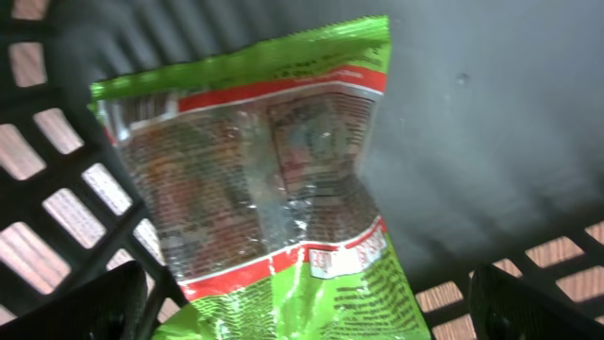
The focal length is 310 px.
offset to the green packet at (305, 81), gripper frame: 0.1 inches right, then 1.9 inches up, then 2.5 inches forward
